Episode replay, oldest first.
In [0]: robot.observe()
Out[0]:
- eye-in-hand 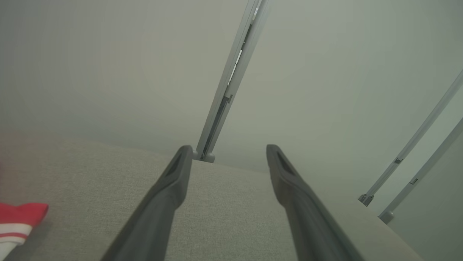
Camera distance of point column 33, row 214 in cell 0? ~18.0 cm
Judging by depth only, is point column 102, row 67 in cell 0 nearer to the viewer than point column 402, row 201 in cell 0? Yes
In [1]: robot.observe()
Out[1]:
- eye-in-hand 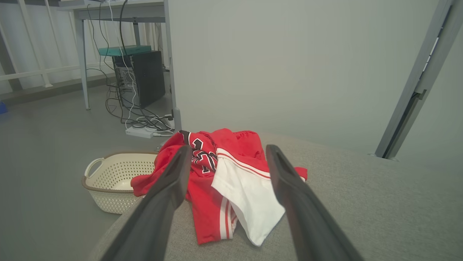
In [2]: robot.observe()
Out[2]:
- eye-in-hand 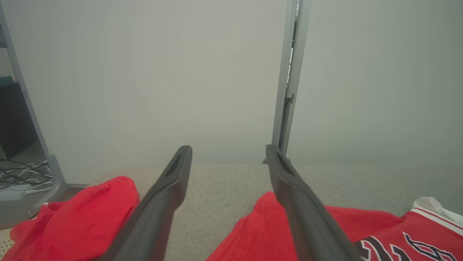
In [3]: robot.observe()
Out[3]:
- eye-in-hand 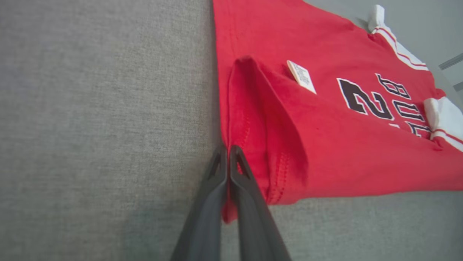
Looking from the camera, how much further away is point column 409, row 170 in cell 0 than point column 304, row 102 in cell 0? ~26.9 cm
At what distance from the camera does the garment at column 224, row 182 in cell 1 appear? ~26.1 cm
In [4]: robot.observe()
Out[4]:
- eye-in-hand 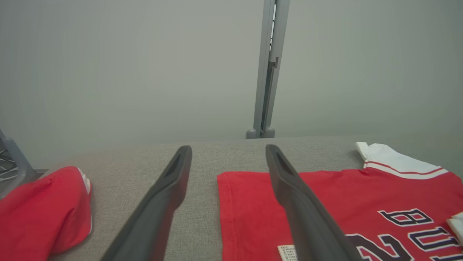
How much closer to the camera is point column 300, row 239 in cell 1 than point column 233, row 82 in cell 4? 58.6 cm
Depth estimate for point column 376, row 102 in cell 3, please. ~21.2 cm
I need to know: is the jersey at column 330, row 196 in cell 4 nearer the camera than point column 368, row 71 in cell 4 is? Yes
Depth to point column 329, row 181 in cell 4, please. ~30.3 cm
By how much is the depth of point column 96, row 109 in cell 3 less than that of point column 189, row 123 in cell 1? 99.2 cm
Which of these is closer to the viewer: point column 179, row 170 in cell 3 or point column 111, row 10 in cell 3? Point column 179, row 170 in cell 3
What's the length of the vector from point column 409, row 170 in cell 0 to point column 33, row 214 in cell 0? ~153.2 cm
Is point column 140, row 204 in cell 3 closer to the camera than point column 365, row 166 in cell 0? Yes
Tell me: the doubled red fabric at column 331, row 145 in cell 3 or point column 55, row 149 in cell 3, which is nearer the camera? Point column 55, row 149 in cell 3
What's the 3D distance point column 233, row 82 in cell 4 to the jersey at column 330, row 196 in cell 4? ~47.9 cm
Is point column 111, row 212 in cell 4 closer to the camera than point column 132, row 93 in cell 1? Yes
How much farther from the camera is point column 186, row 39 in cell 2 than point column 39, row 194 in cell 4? 39.7 cm
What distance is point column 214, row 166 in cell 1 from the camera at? ~29.5 cm
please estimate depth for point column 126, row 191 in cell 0 ~29.6 cm
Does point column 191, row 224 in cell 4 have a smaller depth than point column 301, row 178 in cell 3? No
